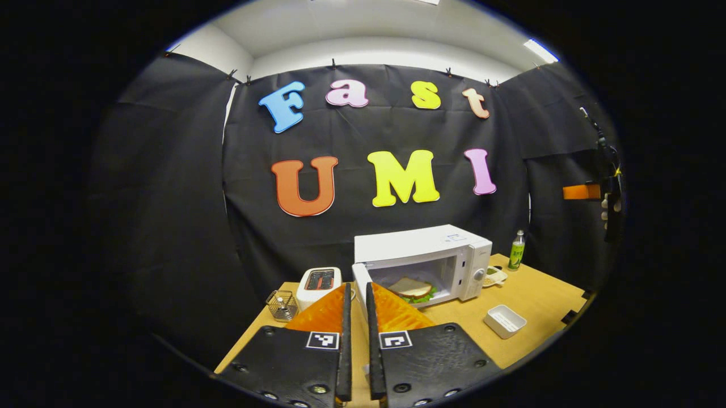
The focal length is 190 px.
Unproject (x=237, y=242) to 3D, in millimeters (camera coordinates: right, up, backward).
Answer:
(-567, -184, -676)

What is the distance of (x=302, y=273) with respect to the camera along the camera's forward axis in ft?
2.45

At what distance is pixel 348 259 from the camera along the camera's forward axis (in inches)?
30.53

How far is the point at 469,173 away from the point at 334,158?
69.6 centimetres

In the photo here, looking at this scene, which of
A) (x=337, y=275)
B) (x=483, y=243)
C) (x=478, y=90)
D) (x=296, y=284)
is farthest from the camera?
(x=478, y=90)

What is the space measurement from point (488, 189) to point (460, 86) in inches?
32.34

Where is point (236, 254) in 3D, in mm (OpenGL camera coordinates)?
(-565, -243, -653)

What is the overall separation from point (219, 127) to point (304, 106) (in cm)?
45.8

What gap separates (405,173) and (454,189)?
0.27 metres

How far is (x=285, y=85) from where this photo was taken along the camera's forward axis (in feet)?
2.39

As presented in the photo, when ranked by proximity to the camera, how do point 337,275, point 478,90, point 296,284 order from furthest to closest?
point 478,90 > point 296,284 > point 337,275

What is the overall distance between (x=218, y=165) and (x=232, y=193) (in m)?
0.17

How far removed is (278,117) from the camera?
739 mm

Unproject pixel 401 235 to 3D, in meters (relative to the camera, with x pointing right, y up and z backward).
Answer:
(0.140, -0.113, -0.613)

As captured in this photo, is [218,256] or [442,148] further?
[442,148]

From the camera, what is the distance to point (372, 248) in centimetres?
50.7

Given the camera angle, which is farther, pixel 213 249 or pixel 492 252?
pixel 492 252

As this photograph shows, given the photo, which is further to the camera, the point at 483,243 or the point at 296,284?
the point at 296,284

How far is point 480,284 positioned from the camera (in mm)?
432

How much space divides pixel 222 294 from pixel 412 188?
1041 mm

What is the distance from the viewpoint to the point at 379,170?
2.672ft

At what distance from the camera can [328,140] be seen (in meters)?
0.78

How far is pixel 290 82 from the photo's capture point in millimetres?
729
